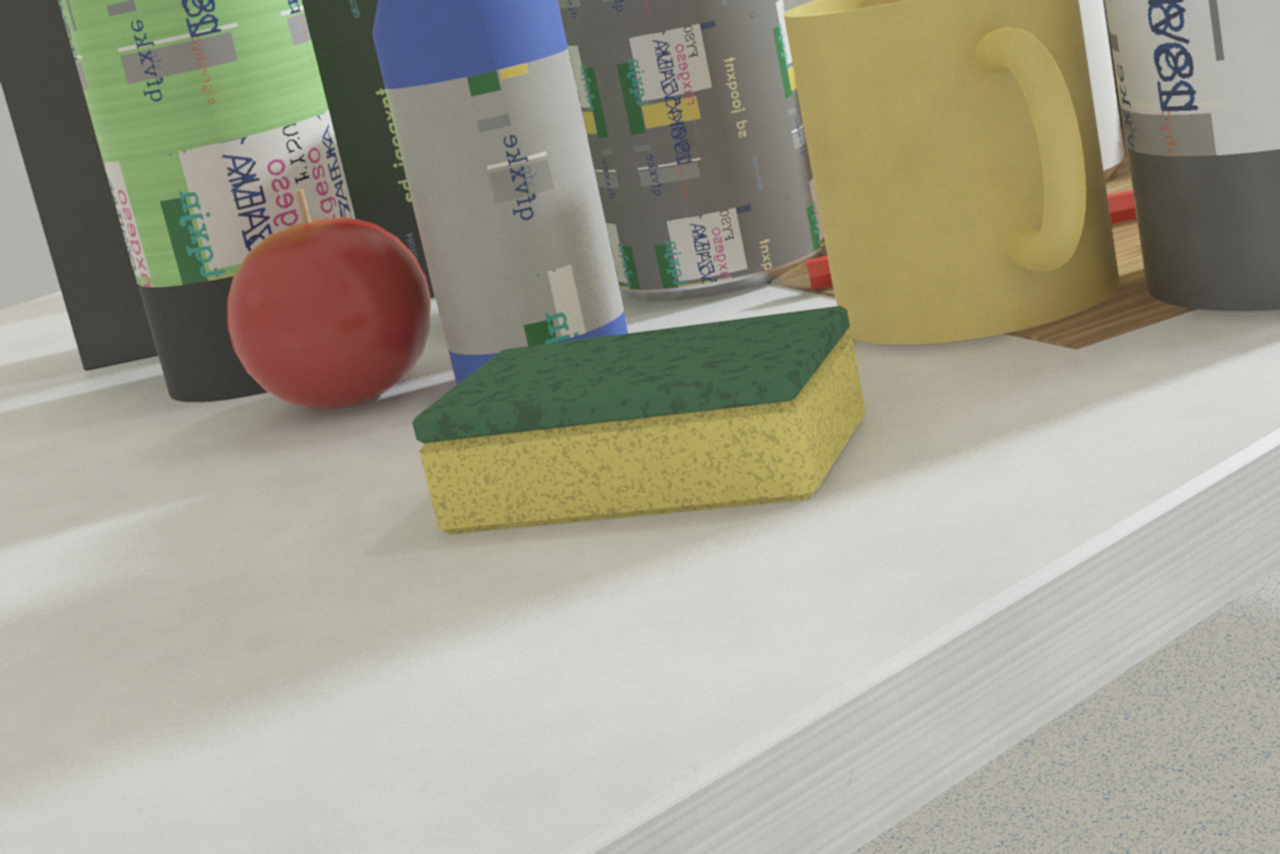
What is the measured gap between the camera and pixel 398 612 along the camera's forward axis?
413 millimetres

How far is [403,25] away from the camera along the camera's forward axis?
543 mm

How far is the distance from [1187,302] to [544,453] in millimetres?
180

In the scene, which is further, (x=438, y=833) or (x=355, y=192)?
(x=355, y=192)

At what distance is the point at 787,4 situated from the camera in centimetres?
419.5

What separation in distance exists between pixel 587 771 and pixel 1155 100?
264 mm

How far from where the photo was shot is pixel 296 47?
25.38 inches

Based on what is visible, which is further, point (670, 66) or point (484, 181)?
point (670, 66)

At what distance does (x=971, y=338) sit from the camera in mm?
525

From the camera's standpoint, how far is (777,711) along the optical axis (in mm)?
326

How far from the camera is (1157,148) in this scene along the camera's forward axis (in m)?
0.503

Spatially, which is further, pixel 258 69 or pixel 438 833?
pixel 258 69

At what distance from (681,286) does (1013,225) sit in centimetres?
15.3

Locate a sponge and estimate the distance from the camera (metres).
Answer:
(644,423), 0.433 metres

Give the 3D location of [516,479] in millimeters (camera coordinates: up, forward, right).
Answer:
(-12, 446, -28)

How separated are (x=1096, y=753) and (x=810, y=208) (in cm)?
169.7

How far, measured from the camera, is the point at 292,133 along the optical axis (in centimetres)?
64.1

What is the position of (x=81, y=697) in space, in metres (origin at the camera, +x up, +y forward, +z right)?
(-0.055, 0.403, -0.113)
